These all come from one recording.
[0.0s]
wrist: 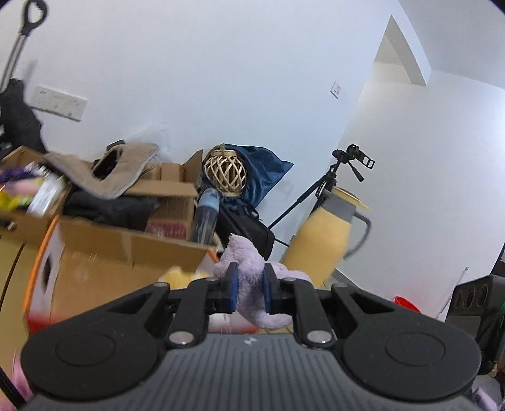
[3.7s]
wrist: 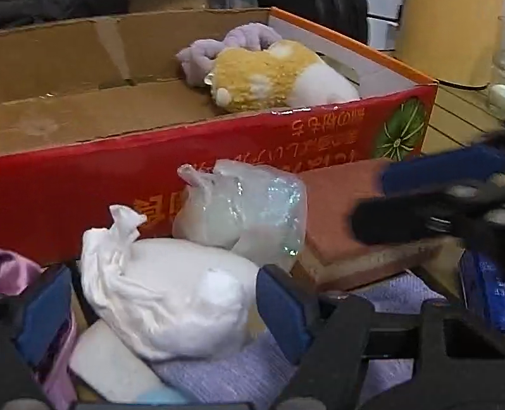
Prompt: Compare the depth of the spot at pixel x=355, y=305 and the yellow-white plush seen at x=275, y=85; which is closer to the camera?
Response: The spot at pixel x=355, y=305.

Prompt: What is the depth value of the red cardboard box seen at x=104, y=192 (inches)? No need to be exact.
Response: 9 inches.

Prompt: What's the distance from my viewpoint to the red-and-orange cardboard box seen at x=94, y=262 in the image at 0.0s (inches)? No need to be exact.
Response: 14 inches.

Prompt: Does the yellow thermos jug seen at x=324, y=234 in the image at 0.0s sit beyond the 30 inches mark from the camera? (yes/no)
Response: No.

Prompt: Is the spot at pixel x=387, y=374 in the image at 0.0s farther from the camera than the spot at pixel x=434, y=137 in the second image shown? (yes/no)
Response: No.

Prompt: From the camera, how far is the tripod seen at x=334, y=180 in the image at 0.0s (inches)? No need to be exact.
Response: 43 inches.

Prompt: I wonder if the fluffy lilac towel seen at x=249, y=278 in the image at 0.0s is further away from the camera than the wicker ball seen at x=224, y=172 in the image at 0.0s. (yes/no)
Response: No.

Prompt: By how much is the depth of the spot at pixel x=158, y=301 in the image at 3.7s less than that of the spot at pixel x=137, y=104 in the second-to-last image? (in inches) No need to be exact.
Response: 25 inches.

